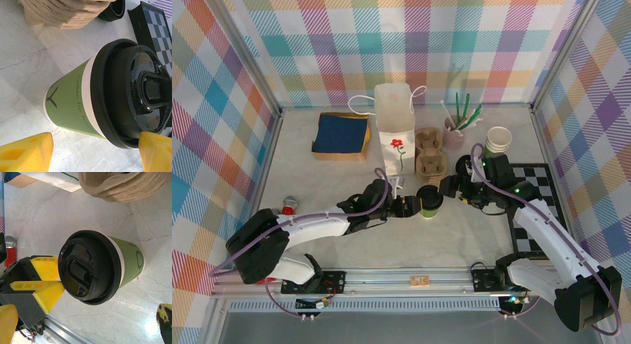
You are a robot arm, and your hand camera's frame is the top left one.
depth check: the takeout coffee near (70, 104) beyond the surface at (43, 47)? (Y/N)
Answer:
N
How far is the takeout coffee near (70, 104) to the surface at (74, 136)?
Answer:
100 millimetres
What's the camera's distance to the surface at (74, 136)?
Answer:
201 millimetres
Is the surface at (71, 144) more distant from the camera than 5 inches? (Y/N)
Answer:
Y
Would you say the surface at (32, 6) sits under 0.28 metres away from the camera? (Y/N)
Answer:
Y
